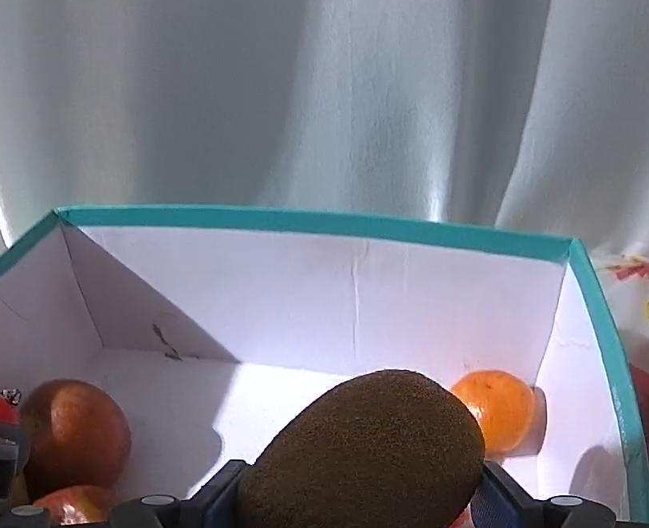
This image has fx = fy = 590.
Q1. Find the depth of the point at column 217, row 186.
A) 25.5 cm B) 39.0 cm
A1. B)

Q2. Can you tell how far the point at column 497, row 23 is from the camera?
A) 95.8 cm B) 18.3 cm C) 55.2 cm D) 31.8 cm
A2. D)

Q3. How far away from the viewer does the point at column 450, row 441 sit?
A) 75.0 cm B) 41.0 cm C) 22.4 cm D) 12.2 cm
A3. D)

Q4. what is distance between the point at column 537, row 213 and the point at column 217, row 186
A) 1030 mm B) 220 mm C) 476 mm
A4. B)

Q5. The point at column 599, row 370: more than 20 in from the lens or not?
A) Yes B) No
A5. B)

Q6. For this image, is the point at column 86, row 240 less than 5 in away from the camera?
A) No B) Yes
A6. A)

